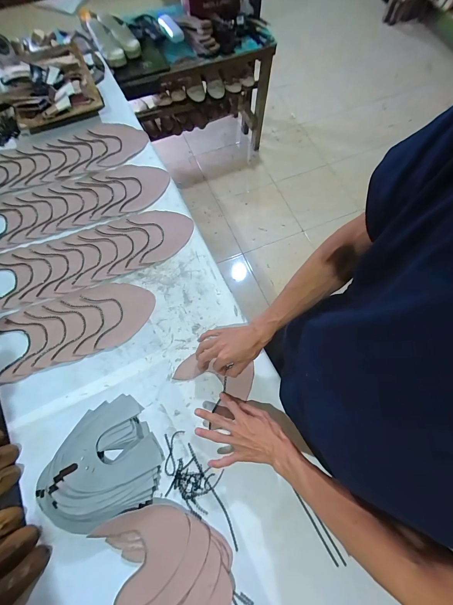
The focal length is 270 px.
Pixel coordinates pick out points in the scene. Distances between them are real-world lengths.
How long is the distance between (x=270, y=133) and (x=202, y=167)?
2.013 feet

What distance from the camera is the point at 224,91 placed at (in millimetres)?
1441

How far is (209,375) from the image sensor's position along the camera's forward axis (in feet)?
2.06

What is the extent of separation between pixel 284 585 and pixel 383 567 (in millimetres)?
333

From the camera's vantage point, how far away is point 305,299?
1.525 feet

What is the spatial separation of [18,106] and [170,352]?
0.89m

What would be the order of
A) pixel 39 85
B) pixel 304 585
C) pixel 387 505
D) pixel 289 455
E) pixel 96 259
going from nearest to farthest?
pixel 387 505
pixel 289 455
pixel 304 585
pixel 96 259
pixel 39 85

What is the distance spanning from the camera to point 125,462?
0.54 m

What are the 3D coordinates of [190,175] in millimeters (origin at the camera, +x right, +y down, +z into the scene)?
(-232, -825, 1759)

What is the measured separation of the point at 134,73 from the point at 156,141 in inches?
19.46

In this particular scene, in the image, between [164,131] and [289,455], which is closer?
[289,455]

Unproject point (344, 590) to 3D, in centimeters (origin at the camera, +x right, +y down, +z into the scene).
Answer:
(21.8, 53.3, 50.0)

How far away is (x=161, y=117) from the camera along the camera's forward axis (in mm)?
1497

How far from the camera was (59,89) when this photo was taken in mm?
824

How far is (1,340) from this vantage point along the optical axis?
64.9 cm

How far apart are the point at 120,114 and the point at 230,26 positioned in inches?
35.36

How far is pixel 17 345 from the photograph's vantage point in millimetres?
642

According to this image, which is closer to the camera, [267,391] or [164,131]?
[267,391]

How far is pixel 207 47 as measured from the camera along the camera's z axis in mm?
1231

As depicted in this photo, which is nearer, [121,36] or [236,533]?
[236,533]

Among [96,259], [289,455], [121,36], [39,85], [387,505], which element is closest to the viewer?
[387,505]

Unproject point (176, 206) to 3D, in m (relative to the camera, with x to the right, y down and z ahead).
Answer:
(-0.145, -0.277, 0.779)

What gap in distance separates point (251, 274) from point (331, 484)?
125.5 centimetres
